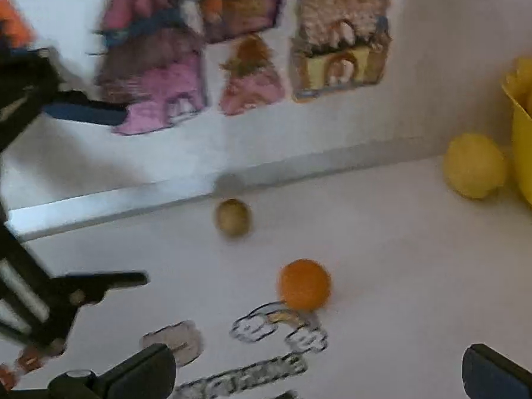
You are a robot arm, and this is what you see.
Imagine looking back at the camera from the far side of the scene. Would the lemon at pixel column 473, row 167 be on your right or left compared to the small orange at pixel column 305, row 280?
Left.
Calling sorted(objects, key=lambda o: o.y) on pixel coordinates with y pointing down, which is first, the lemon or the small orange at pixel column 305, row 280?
The lemon.
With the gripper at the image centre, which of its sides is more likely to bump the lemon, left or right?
Right.
